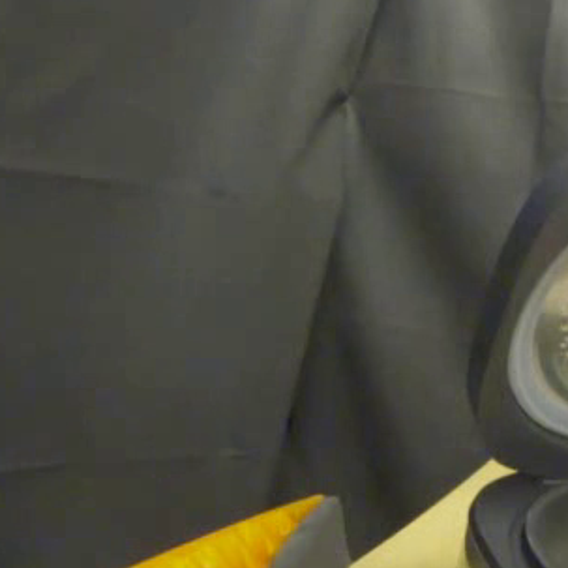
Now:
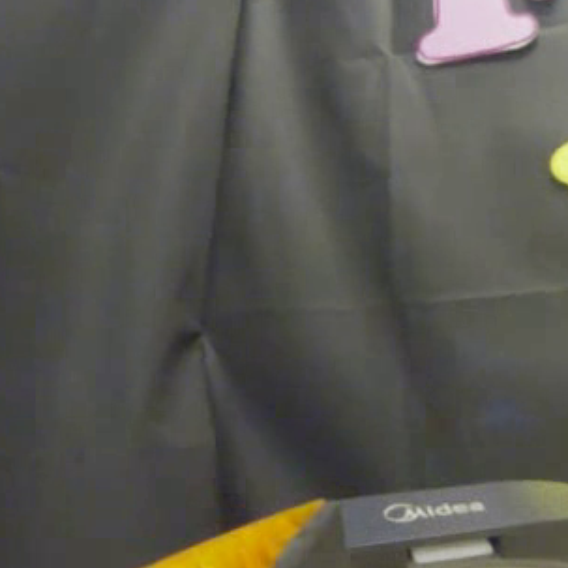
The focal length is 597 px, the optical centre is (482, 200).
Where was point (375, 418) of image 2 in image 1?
[497, 197]
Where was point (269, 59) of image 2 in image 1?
out of view
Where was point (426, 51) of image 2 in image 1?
out of view
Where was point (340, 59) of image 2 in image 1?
out of view
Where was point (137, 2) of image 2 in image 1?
out of view
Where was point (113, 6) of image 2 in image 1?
out of view
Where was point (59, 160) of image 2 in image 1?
out of view
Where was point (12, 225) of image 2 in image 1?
out of view
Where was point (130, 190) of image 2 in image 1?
out of view
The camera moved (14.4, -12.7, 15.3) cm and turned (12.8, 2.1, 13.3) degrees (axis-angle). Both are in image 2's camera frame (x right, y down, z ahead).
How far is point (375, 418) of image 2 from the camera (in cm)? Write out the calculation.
In image 1: (497, 197)
Lens distortion: too large to triangulate
Depth ≈ 69.9 cm
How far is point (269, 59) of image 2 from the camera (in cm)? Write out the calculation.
In image 1: out of view, so can't triangulate
Depth ≈ 96.7 cm
